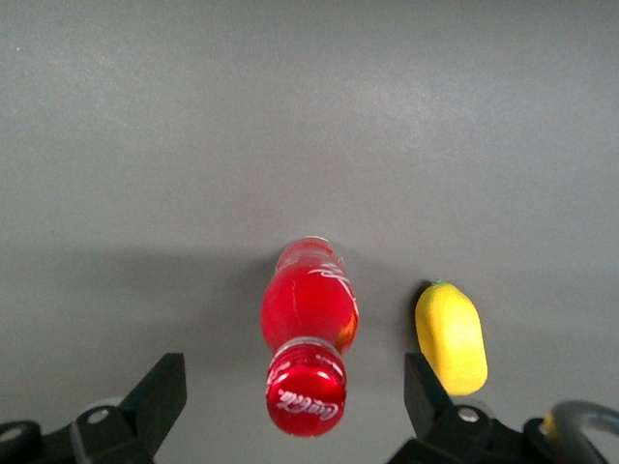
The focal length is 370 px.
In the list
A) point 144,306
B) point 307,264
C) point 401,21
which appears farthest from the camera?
point 144,306

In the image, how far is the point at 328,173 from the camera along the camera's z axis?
293 millimetres

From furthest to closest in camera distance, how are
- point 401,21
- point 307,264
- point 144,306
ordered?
point 144,306, point 401,21, point 307,264

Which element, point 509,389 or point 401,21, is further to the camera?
point 509,389

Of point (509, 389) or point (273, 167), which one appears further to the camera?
point (509, 389)

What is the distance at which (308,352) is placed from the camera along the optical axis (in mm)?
124

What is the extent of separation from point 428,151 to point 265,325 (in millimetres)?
196

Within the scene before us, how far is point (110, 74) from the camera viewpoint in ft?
0.922

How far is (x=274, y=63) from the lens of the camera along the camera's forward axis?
28.1cm

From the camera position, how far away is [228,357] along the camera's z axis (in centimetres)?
31.3

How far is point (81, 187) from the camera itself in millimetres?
292

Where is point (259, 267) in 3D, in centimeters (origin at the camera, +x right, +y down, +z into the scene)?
(-4.4, 2.8, 30.2)

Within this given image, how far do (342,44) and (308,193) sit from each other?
0.378 feet

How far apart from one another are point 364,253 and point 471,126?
0.427 ft

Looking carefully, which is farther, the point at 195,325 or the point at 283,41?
the point at 195,325

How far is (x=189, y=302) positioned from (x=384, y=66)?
243 millimetres

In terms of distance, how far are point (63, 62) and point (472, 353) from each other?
36.9 centimetres

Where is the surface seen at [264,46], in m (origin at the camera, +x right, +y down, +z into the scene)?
(-0.037, -0.140, 0.279)

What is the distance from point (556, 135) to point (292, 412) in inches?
11.59

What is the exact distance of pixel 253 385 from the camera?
0.317 meters

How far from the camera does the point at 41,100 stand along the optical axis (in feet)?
0.929

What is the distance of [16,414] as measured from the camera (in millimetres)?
319

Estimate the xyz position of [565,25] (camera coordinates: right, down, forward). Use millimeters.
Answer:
(190, -157, 280)
